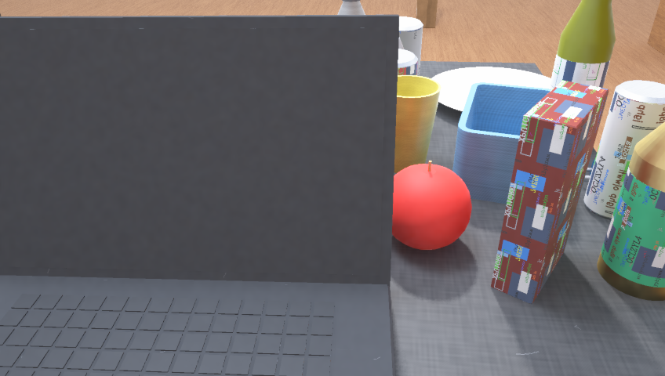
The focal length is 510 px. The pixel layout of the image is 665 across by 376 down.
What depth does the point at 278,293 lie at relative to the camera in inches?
16.87

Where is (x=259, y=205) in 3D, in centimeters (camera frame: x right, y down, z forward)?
(-5.9, 1.4, 41.8)

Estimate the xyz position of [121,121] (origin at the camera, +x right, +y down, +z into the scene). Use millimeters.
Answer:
(-165, -52, 402)

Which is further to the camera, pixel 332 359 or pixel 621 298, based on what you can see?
pixel 621 298

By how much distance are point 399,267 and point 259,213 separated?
0.142 metres

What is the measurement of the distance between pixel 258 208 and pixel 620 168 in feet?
1.148

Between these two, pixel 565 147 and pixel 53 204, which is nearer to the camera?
pixel 565 147

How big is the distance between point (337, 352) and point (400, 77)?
0.356 m

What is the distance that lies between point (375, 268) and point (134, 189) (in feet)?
0.685

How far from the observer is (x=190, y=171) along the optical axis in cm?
41.2

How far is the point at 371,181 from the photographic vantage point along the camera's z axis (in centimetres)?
40.6

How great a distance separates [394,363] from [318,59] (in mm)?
232

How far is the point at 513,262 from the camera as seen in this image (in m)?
0.421

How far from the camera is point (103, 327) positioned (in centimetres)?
39.8

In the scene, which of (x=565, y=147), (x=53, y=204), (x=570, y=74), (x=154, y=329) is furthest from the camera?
(x=570, y=74)

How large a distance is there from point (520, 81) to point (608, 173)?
37.6 centimetres

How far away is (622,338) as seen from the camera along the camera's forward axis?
397mm

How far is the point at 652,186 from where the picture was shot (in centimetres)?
38.9

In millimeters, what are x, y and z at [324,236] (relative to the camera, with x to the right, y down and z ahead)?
(-7, 40, 424)

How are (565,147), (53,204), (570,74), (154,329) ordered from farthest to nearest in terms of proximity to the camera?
(570,74)
(53,204)
(154,329)
(565,147)

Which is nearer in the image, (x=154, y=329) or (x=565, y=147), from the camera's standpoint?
(x=565, y=147)

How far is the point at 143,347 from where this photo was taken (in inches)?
14.99

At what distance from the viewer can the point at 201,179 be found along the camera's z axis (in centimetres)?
41.4
